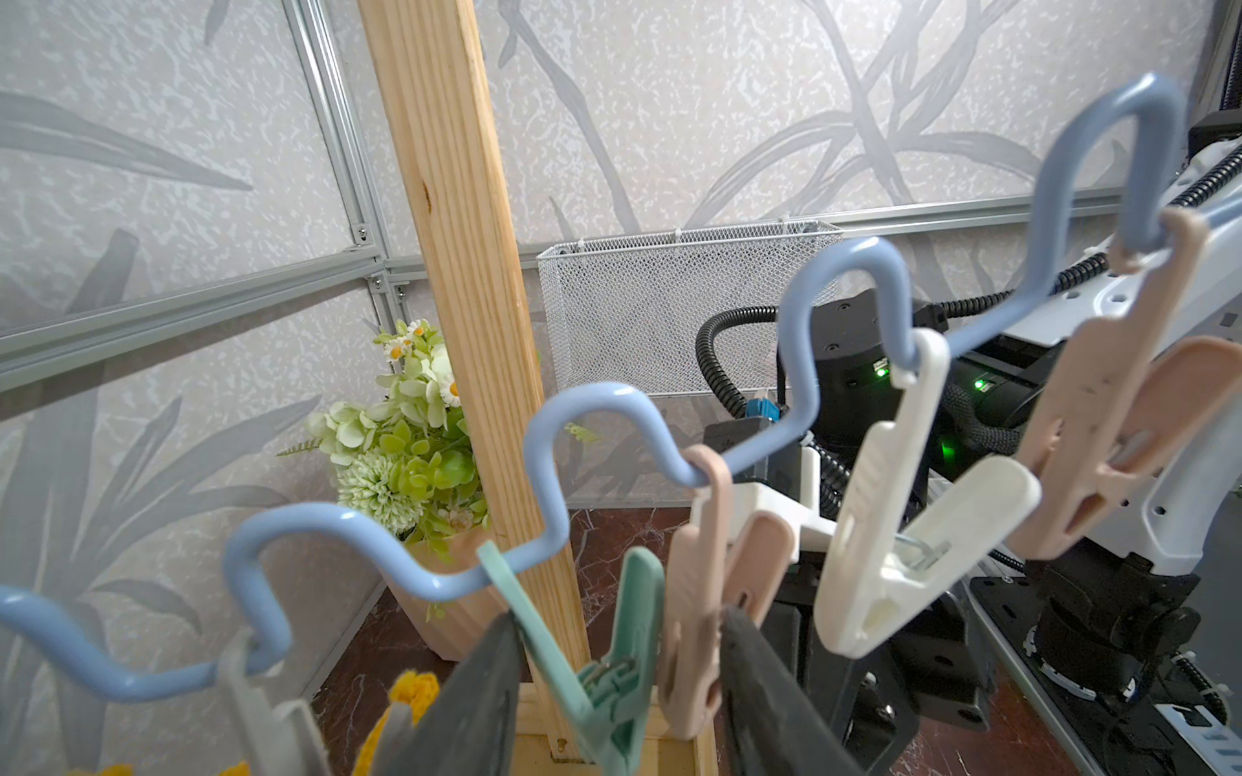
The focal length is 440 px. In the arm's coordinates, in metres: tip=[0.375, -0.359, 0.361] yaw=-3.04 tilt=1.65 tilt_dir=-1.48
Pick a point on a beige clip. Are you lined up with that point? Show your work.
Beige clip: at (709, 580)
Spot straight below the gripper: (623, 653)
Offset right in the image ~ 0.020 m
Offset up in the image ~ 0.002 m
Image right, in the arm's axes = (cos(yaw), sin(yaw)) = (cos(-3.04), sin(-3.04)) = (-0.995, -0.101)
Image up, in the arm's axes = (-sin(yaw), cos(yaw)) = (0.101, -0.995)
Move = offset right * image right + offset up * image up = 0.020 * (-0.995, -0.101) + 0.002 * (0.101, -0.995) = (-0.020, -0.004) m
Goal = tip + move = (0.375, -0.359) + (-0.020, -0.004) = (0.355, -0.363) m
Length of the move = sqrt((-0.020)**2 + (-0.004)**2) = 0.02040 m
Lined up (within 0.02 m)? 0.02040 >= 0.02, so no
